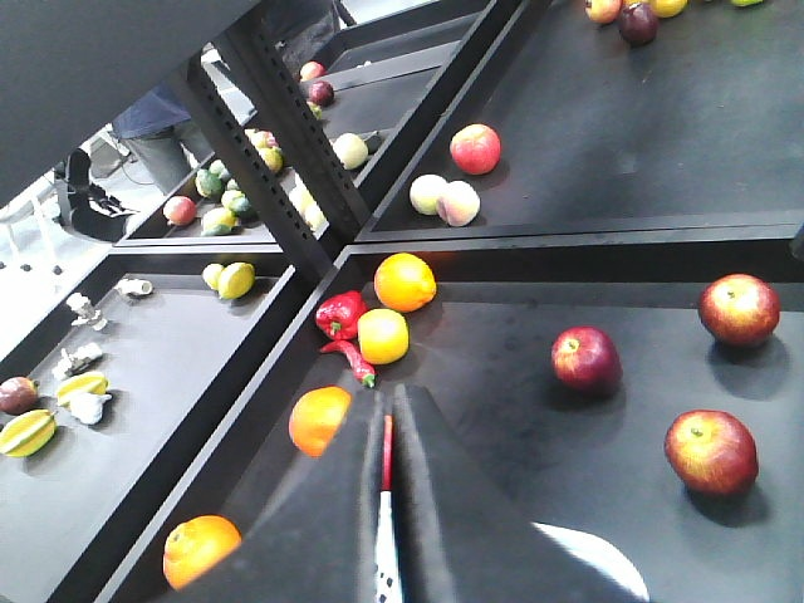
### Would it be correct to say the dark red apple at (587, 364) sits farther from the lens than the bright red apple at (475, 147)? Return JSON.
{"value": "no"}

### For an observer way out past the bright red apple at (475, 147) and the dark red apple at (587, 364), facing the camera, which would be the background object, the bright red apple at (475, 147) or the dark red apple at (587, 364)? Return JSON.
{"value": "the dark red apple"}

